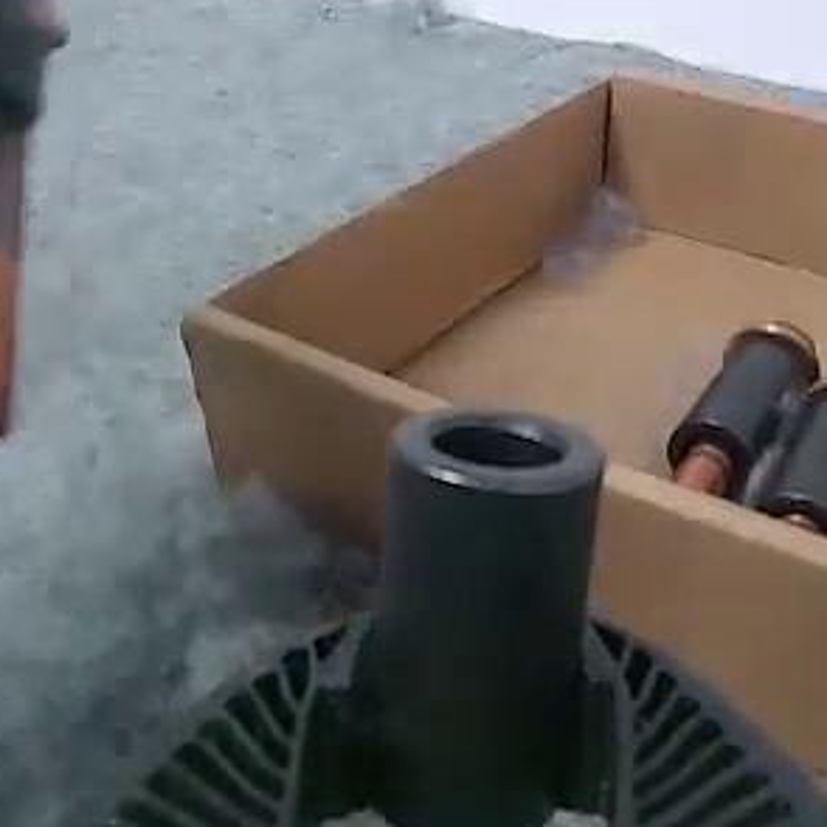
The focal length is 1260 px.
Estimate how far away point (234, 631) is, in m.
0.209
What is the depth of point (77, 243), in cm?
34.1
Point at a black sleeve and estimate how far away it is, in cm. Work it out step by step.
Pixel: (479, 600)
Opposite edges: (373, 619), (583, 637)
Apparent size = √((583 − 373)² + (637 − 619)²) = 211 px
True size ≈ 1.8 cm
Distance from the camera = focal length × true size ÷ apparent size = 1260 × 1.8 ÷ 211 = 10.7 cm
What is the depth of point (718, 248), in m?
0.323
